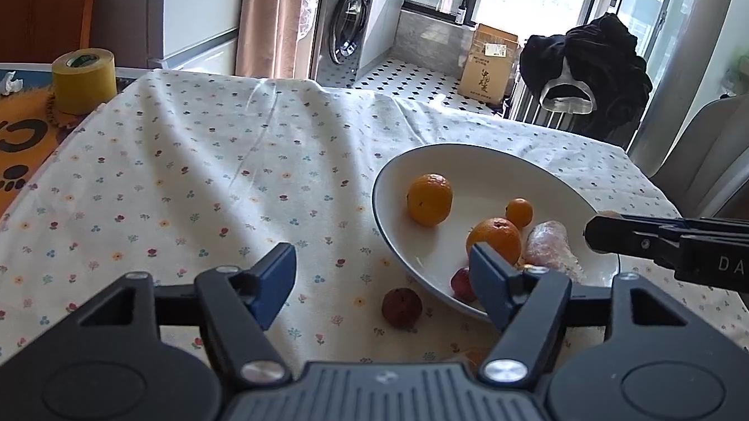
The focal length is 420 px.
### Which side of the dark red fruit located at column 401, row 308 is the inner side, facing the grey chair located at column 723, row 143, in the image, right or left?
Right

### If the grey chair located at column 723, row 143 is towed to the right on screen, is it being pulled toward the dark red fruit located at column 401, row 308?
No

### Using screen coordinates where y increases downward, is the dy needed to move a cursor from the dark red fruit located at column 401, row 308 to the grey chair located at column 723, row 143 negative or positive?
Negative

